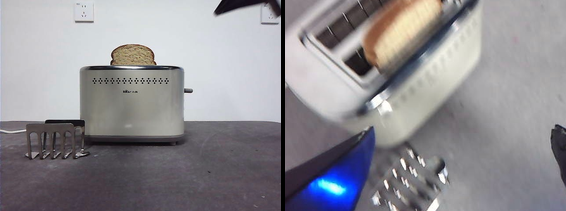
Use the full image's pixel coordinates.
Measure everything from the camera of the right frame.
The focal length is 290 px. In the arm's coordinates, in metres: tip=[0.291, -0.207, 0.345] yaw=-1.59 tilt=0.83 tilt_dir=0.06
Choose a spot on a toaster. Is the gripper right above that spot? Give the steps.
Toaster: pixel (332, 88)
Going straight down, the gripper lands at: (482, 196)
Offset right in the image ≈ -0.155 m
Offset up in the image ≈ 0.095 m
Image right, in the arm's axes = (cos(yaw), sin(yaw)) = (cos(-1.59), sin(-1.59)) = (-0.019, -1.000)
Image up, in the arm's axes = (-sin(yaw), cos(yaw)) = (1.000, -0.019)
Move = offset right * image right + offset up * image up = -0.155 * (-0.019, -1.000) + 0.095 * (1.000, -0.019) = (0.098, 0.153) m
New position = tip + move = (0.291, -0.207) + (0.098, 0.153) = (0.389, -0.054) m
Distance to move = sqrt(0.098^2 + 0.153^2) = 0.182 m
Lined up (within 0.02 m)? 0.182 >= 0.02, so no
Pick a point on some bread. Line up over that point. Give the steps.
Bread: pixel (403, 26)
Going straight down, the gripper lands at: (482, 196)
Offset right in the image ≈ -0.073 m
Offset up in the image ≈ 0.149 m
Image right, in the arm's axes = (cos(yaw), sin(yaw)) = (cos(-1.59), sin(-1.59)) = (-0.019, -1.000)
Image up, in the arm's axes = (-sin(yaw), cos(yaw)) = (1.000, -0.019)
Move = offset right * image right + offset up * image up = -0.073 * (-0.019, -1.000) + 0.149 * (1.000, -0.019) = (0.150, 0.070) m
New position = tip + move = (0.291, -0.207) + (0.150, 0.070) = (0.441, -0.137) m
Distance to move = sqrt(0.150^2 + 0.070^2) = 0.166 m
Lined up to begin with (within 0.02 m)? 0.166 >= 0.02, so no
